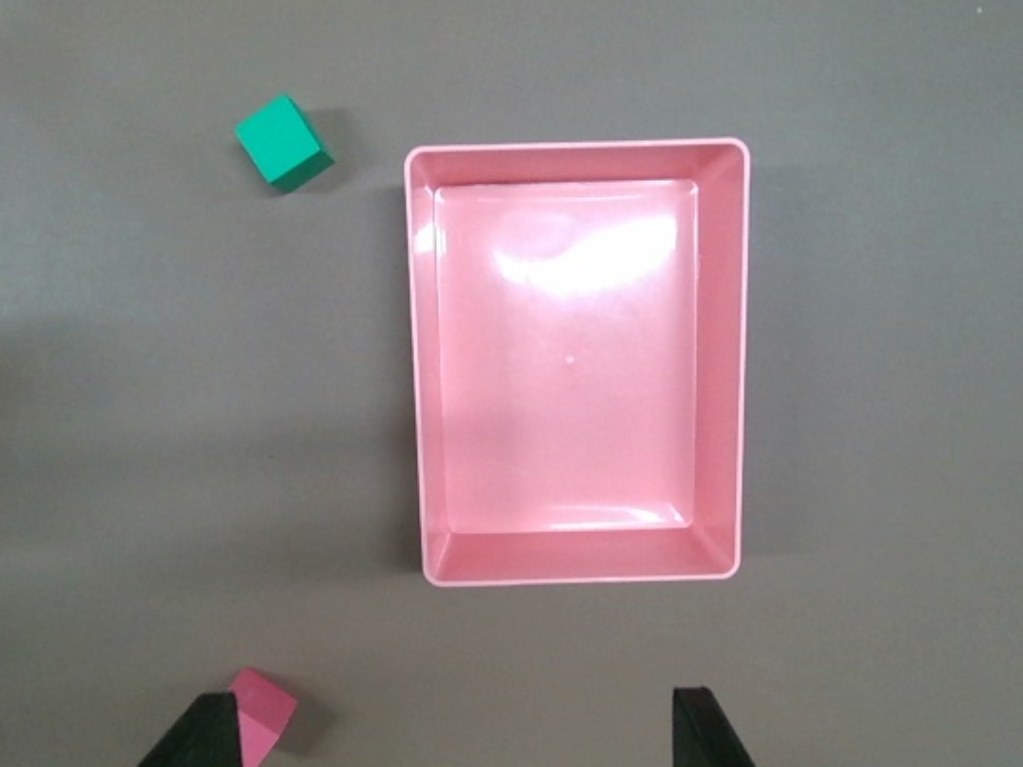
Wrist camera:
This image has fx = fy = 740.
For the pink tray at 579,268, the stationary target, which direction must the green cube at 279,139 be moved horizontally in the image? Return JSON.

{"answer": "right"}

The green cube at 279,139 is the goal: which vertical direction on screen gets the pink tray at 579,268 there? Return JSON.

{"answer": "up"}

Is the green cube at 279,139 less than 3 centimetres in width? Return JSON.

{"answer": false}

